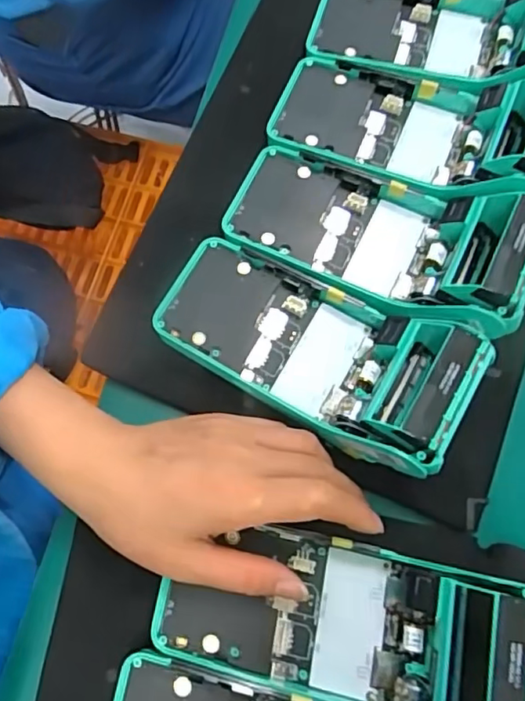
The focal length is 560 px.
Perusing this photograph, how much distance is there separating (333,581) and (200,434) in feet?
0.346

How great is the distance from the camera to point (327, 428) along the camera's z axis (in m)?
0.312

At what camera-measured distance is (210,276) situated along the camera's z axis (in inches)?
13.68

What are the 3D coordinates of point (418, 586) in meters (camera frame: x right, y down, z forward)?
(0.071, 0.112, 0.287)

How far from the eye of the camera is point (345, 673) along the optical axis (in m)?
0.300

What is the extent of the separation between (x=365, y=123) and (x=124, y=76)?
1.213ft

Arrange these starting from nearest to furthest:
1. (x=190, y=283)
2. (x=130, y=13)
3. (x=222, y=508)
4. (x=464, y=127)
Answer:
1. (x=222, y=508)
2. (x=190, y=283)
3. (x=464, y=127)
4. (x=130, y=13)

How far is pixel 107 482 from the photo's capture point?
0.272 meters

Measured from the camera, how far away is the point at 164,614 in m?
0.292

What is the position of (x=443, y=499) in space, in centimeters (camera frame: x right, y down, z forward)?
(9.8, 8.3, 34.0)

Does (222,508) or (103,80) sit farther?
(103,80)

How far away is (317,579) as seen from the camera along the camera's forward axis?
0.309 meters

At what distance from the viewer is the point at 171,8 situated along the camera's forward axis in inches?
24.43

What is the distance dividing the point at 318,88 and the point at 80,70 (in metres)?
0.360

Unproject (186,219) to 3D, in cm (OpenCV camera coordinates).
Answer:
(-5.3, -8.7, 36.8)

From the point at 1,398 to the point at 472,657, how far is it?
0.909ft

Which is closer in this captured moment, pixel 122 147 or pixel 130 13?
pixel 130 13

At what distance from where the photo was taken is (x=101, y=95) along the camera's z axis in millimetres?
651

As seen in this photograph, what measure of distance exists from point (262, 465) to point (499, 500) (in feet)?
0.484

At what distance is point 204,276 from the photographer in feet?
1.138

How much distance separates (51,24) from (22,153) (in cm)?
14.2

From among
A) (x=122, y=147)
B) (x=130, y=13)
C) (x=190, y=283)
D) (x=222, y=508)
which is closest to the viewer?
(x=222, y=508)

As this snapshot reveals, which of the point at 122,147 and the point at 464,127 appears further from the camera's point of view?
the point at 122,147
